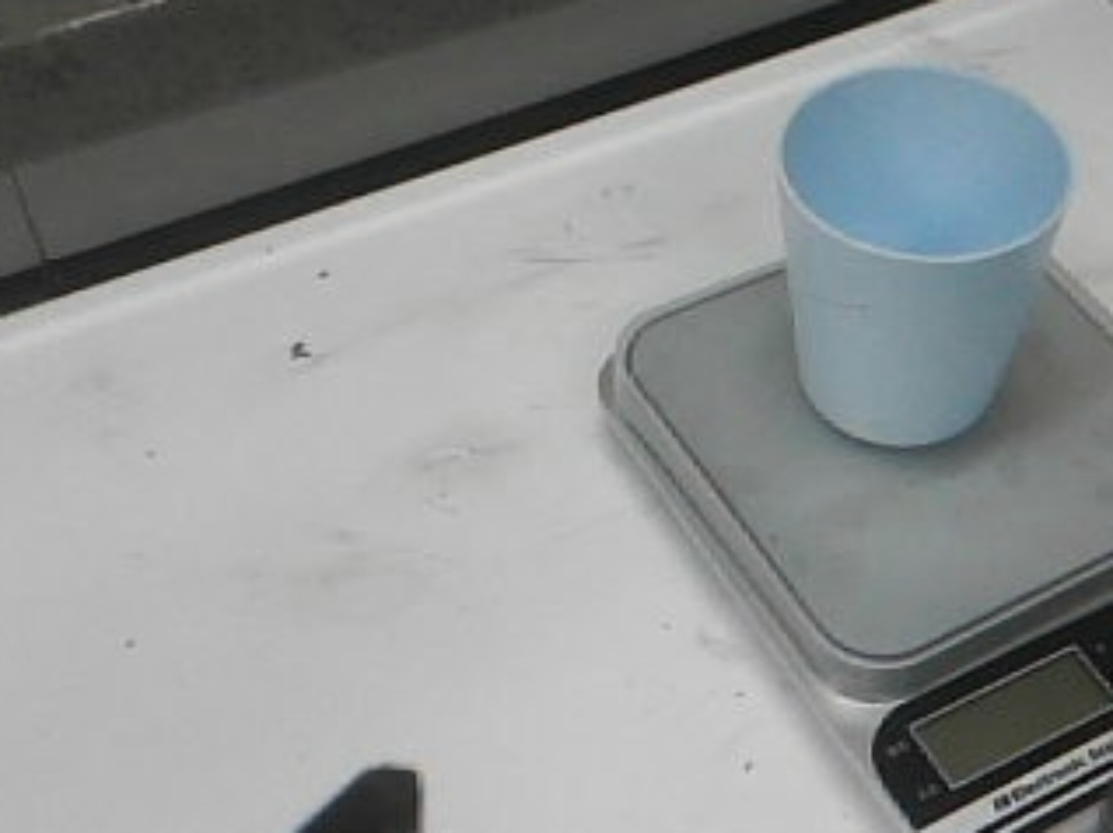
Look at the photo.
How wide is the cup, so I know how far to open the claw in metres?
A grasp on the cup requires a jaw opening of about 0.064 m.
What distance separates the cup from the camera in metres?
From where the picture was taken, the cup is about 0.468 m away.
The cup, length end to end in metres?
The overall length of the cup works out to 0.100 m.
Distance of the scale from the lens in metres?
The depth of the scale is 0.454 m.
